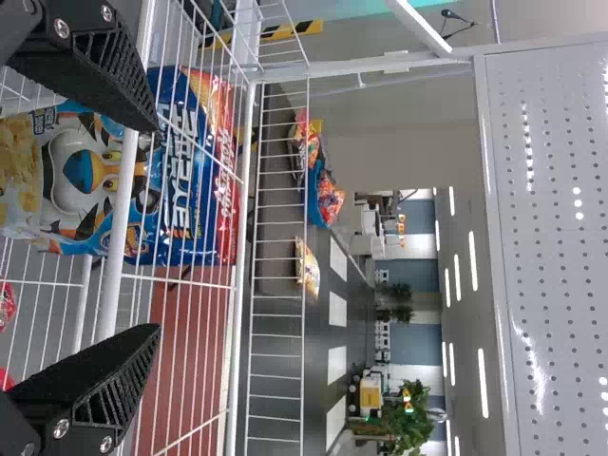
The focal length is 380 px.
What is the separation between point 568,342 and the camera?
0.418m

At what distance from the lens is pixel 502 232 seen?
1.518 ft

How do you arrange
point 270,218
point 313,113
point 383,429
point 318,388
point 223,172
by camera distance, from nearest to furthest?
1. point 223,172
2. point 270,218
3. point 313,113
4. point 318,388
5. point 383,429

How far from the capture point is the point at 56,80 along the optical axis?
0.386ft

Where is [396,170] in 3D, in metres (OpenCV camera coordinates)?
(0.482, -0.303, 2.047)

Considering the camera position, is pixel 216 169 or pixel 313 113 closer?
pixel 216 169

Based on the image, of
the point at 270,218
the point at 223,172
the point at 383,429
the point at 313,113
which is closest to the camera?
the point at 223,172

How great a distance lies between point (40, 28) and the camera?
93 mm

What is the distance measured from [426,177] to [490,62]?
5.325ft

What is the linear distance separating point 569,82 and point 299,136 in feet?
3.252

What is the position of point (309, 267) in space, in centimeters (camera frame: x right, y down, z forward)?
(0.4, 15.8, 142.1)

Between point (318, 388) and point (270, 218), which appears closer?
point (270, 218)

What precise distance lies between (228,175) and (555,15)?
182.5cm

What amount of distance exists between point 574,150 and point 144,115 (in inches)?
20.16

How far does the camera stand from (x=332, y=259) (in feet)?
20.067

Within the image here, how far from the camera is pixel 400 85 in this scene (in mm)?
1726

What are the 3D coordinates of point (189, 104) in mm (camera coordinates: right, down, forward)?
(-156, -160, 492)

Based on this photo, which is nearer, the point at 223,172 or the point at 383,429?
the point at 223,172

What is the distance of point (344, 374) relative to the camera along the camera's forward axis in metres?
6.640

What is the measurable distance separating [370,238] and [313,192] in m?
6.310

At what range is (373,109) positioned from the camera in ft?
5.689

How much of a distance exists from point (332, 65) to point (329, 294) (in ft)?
17.678

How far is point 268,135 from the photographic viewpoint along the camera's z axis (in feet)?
4.113
